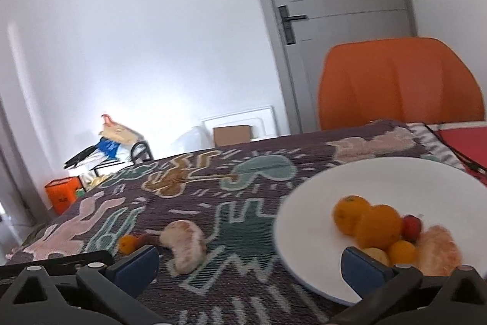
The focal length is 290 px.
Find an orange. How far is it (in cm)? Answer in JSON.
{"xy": [347, 212], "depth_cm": 24.6}
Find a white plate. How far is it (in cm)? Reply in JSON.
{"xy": [435, 191], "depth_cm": 24.8}
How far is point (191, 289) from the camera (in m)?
0.250
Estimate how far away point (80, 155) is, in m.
1.938
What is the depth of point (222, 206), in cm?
36.3
